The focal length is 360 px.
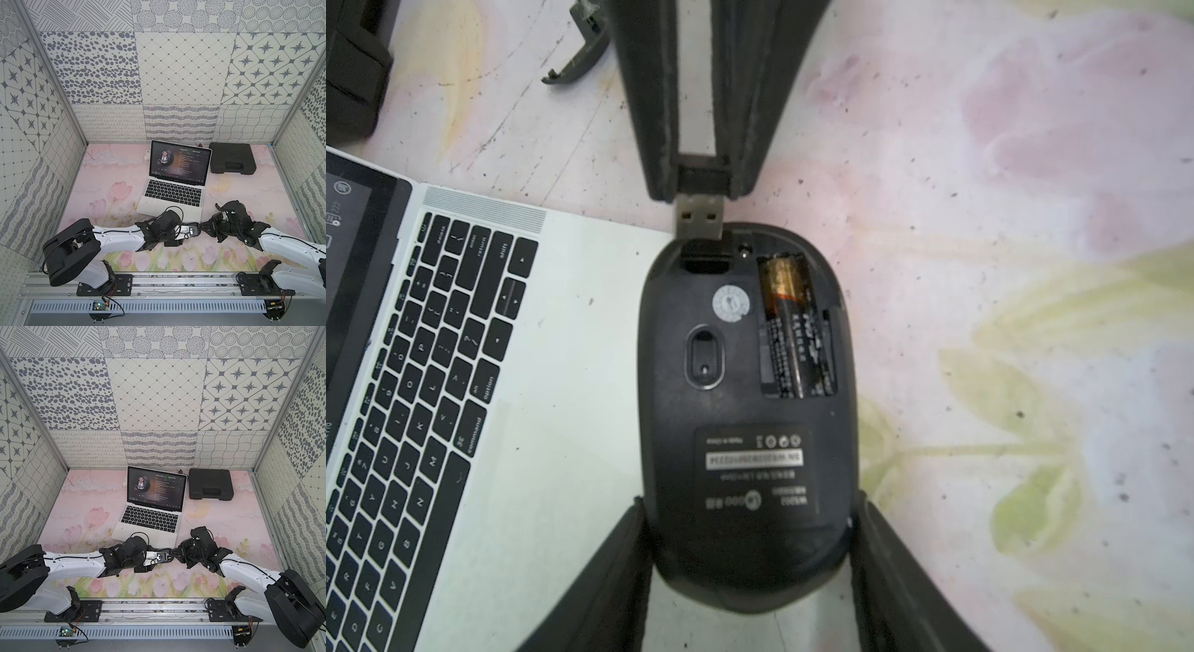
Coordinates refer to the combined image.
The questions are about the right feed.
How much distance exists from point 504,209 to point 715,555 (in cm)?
18.5

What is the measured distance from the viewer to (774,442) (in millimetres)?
86

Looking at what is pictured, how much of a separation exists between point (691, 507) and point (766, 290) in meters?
0.051

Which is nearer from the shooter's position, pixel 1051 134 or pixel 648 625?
pixel 1051 134

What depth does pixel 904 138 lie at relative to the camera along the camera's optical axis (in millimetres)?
125

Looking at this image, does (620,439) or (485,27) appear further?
(485,27)

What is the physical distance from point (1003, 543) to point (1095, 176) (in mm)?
99

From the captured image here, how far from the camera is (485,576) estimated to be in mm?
152

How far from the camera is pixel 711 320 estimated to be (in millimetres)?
93

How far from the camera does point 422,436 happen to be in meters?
0.178

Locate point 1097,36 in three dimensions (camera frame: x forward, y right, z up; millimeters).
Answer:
(109, 100, 81)

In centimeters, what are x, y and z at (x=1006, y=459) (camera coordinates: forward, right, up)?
(10.4, 6.8, -3.4)

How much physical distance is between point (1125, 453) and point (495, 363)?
227 millimetres

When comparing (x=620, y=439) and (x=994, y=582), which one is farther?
(x=620, y=439)

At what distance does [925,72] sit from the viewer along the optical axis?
125mm

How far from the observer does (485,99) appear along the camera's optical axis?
0.215 meters

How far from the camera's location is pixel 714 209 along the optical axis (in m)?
0.090
